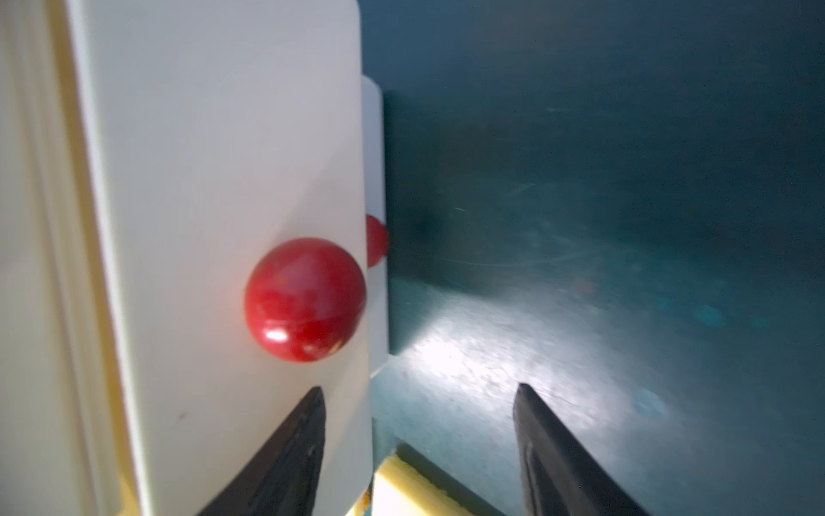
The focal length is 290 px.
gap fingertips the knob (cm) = 4.9
